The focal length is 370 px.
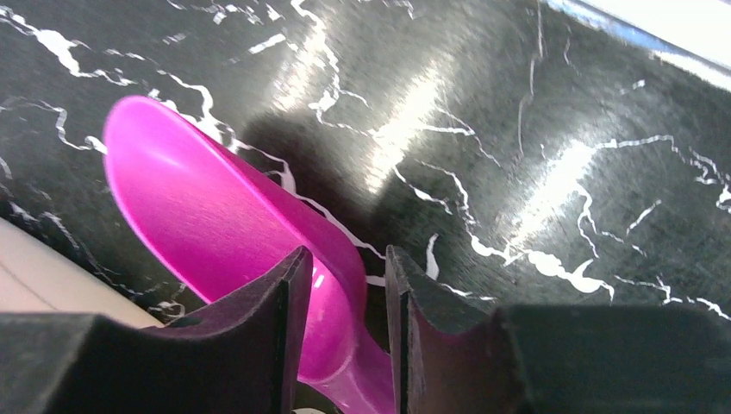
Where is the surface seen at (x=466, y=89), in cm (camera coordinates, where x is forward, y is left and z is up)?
(14.5, -3.9, 4.7)

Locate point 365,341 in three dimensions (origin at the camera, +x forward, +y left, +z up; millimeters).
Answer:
(141, 0, -49)

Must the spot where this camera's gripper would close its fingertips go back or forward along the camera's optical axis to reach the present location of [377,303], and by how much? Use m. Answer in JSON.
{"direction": "forward", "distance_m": 0.022}

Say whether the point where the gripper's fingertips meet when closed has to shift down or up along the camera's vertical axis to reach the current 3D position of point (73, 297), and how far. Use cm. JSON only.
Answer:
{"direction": "down", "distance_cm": 2.4}

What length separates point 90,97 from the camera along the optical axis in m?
0.191

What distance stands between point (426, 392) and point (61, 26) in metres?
0.240

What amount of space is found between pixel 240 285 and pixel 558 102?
0.140m

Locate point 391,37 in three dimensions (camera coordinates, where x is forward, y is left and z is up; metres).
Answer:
(0.148, -0.010, 0.069)

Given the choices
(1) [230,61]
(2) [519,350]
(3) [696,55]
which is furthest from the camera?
(1) [230,61]

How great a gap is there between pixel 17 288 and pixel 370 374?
0.161 metres

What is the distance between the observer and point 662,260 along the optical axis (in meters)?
0.140

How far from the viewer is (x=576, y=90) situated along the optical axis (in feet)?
0.448

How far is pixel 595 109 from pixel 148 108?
15.6 centimetres

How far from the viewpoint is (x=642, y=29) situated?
12.8 cm

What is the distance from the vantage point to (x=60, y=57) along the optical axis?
19.0 centimetres

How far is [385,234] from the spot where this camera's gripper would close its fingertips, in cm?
2.4

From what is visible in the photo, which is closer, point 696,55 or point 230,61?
point 696,55

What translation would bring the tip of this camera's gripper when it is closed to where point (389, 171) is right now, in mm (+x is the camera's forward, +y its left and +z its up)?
(10, -18, 34)

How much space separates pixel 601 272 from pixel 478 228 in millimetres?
50

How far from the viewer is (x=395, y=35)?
148 mm

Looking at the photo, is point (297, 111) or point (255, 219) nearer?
point (255, 219)

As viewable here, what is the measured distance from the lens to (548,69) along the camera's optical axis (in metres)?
0.137

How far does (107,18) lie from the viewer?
179 millimetres

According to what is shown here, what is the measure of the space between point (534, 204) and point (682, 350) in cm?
12.2

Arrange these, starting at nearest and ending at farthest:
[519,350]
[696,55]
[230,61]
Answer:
1. [519,350]
2. [696,55]
3. [230,61]

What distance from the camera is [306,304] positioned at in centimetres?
13.6
